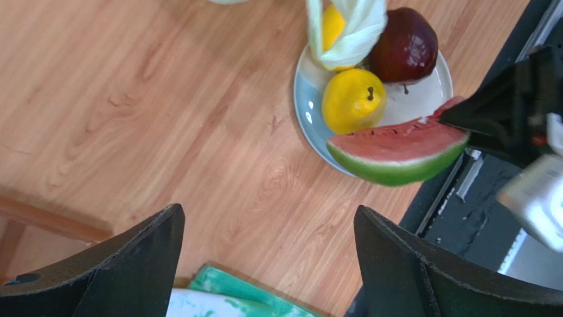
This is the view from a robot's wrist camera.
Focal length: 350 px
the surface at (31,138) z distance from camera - 37.5 centimeters
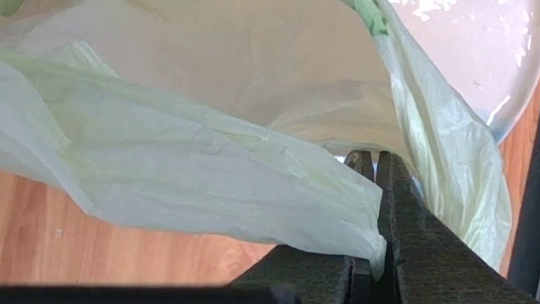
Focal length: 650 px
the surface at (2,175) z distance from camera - 32.2 centimeters
